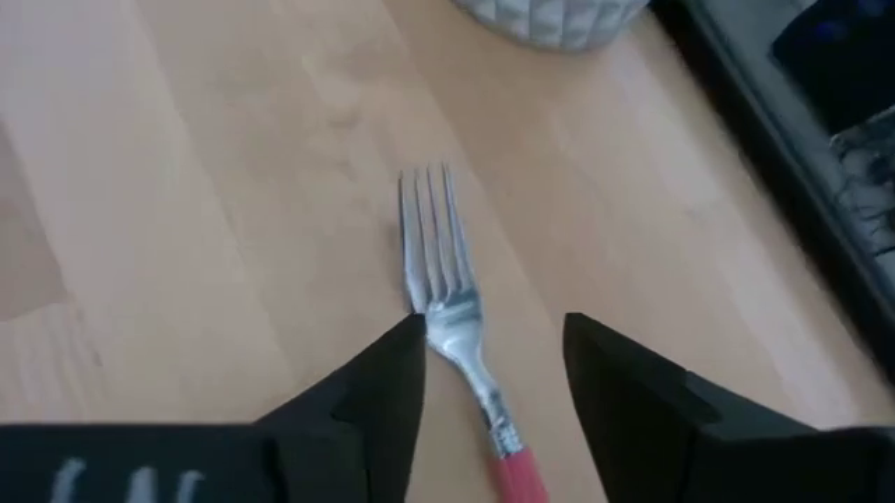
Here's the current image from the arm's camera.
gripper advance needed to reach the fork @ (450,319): 45 mm
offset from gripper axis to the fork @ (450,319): 10 mm left and 22 mm down
